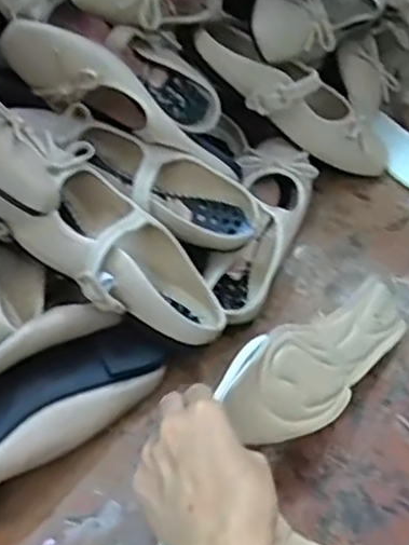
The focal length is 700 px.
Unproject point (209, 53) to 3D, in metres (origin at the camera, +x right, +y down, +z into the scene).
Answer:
(0.005, -0.208, 0.659)

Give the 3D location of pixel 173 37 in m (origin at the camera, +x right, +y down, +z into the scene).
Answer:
(-0.029, -0.218, 0.643)

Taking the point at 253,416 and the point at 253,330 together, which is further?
the point at 253,330

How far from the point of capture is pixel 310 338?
527 millimetres

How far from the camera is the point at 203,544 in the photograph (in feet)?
1.206

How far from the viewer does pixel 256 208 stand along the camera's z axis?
633mm

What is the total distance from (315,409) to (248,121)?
0.345 m

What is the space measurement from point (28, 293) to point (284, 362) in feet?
0.665

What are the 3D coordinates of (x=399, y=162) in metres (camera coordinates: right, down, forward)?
(0.210, -0.118, 0.743)

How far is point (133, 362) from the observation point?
0.527 m

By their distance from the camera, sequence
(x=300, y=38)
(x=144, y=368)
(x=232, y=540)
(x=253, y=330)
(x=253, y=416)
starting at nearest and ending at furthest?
(x=232, y=540), (x=253, y=416), (x=144, y=368), (x=253, y=330), (x=300, y=38)

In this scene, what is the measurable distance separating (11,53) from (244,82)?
0.709 ft

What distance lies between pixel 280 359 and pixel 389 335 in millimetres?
130

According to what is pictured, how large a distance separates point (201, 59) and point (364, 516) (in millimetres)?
430

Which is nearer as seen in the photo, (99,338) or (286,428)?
(286,428)

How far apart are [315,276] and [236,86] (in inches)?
7.84

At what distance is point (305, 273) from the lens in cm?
65.6

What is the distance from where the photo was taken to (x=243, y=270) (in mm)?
637

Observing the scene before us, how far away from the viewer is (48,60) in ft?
1.879

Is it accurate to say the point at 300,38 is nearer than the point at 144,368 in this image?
No

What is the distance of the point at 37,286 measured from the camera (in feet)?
1.780

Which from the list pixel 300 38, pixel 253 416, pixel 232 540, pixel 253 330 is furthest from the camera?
pixel 300 38

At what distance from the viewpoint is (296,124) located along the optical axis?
0.684 metres
